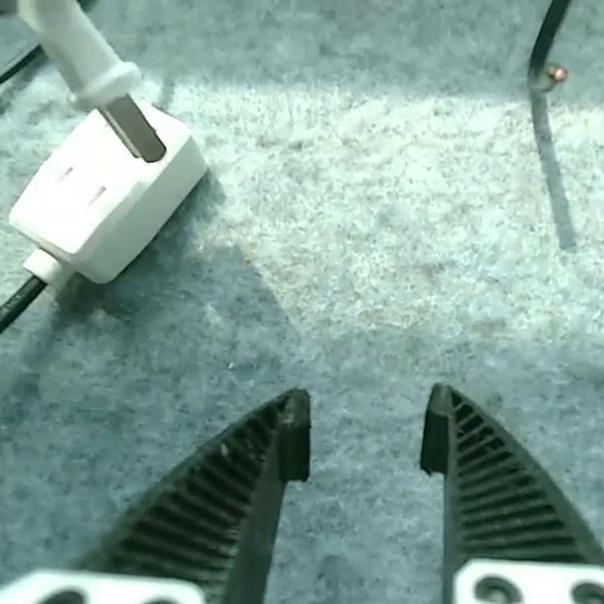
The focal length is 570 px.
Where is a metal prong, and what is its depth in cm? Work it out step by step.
Location: (135, 126)
Edge pixels: (113, 101), (156, 160)
Apparent size = sqrt((156 - 113)^2 + (160 - 101)^2) = 73 px
Physical size ≈ 1.7 cm
Depth = focal length * physical size / apparent size = 570 * 1.7 / 73 = 13.3 cm
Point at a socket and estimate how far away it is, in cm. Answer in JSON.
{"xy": [102, 190], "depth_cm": 14.9}
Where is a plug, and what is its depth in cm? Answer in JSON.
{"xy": [73, 44], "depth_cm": 10.8}
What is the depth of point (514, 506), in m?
0.09
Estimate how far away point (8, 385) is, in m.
0.15
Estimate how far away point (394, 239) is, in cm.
16.6
